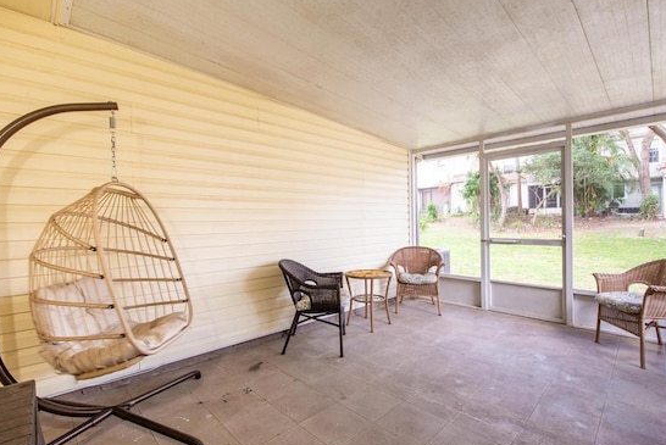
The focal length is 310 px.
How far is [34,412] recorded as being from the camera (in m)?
1.15

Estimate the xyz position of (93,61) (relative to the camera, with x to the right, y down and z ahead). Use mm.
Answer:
(-1748, -1179, 2366)

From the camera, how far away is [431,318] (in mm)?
3905

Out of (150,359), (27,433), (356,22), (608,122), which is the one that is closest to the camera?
(27,433)

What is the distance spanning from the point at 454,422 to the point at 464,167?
11.8 ft

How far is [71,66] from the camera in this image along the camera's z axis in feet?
7.51

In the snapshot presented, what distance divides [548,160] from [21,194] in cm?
502

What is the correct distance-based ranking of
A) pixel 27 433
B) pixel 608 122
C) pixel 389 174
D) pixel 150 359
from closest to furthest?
pixel 27 433
pixel 150 359
pixel 608 122
pixel 389 174

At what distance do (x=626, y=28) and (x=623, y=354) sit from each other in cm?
270

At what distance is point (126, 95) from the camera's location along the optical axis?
2510mm

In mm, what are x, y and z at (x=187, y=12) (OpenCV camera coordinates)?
(-902, -1308, 1989)

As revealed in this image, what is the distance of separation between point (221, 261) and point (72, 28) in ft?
6.61

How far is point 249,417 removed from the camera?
6.75 ft

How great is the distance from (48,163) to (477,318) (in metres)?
4.44

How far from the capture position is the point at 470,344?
10.1ft

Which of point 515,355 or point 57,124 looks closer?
point 57,124

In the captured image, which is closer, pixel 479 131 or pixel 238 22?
pixel 238 22

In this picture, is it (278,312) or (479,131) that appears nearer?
(278,312)

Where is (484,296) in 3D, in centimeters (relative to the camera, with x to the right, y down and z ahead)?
(213, 104, 421)

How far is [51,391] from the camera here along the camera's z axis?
7.37 feet

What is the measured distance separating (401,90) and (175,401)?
317cm

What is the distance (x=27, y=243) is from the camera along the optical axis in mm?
2162

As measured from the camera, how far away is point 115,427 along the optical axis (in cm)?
201
